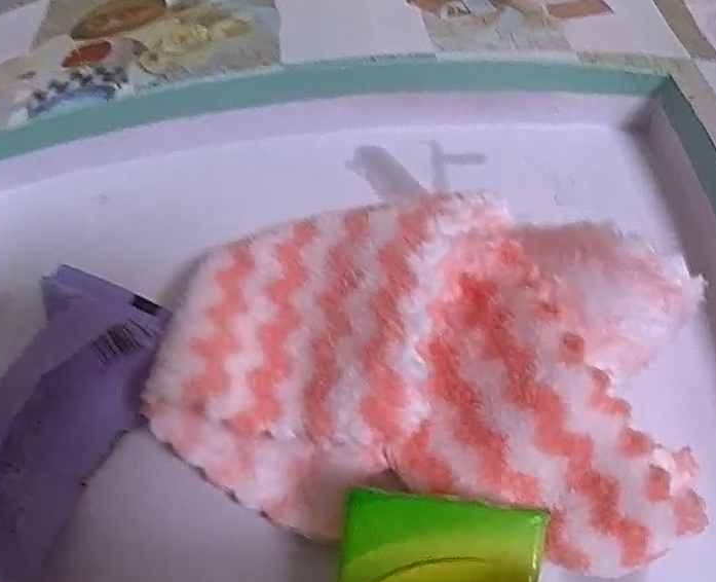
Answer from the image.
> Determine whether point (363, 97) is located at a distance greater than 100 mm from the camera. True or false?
true
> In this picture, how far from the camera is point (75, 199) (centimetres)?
23.2 cm
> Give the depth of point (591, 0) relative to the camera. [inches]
11.7 in
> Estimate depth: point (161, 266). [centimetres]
21.2 cm
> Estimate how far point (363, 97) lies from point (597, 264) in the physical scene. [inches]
4.6 in
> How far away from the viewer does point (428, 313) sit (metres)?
0.152 m
